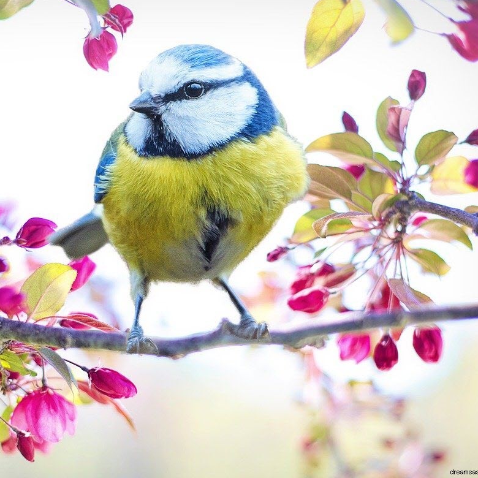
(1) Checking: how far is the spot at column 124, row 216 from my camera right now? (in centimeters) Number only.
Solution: 28.6
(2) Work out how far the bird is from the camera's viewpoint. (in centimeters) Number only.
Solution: 27.9
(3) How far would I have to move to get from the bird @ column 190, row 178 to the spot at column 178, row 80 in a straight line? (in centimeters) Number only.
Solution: 2.6
